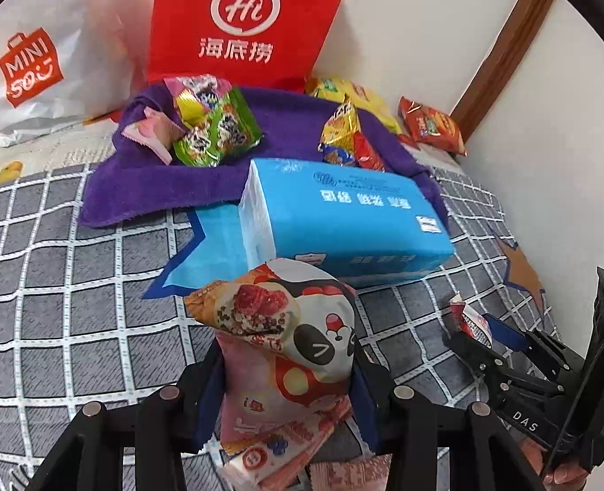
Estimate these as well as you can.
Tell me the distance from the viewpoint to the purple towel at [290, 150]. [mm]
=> 300 mm.
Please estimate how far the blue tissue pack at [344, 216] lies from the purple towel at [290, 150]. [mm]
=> 164 mm.
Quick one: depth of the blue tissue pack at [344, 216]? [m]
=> 0.169 m.
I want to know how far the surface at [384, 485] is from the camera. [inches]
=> 4.2 in.
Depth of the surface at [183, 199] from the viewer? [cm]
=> 18.6 cm.
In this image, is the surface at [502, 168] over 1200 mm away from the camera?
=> No.
